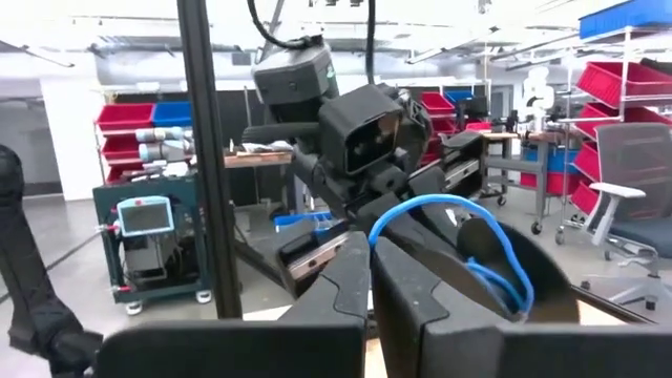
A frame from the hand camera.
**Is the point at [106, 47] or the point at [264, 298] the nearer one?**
The point at [264, 298] is in front.

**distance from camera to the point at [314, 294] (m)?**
I'd say 0.07 m.

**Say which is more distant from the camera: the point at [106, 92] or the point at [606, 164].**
It's the point at [106, 92].

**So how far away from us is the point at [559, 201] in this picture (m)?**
Depth: 3.30 m.

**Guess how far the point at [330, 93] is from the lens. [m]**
Somewhere near 0.27 m.

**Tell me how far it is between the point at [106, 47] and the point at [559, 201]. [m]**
Estimated: 5.93 m.

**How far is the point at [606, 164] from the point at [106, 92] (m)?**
The distance is about 4.51 m.

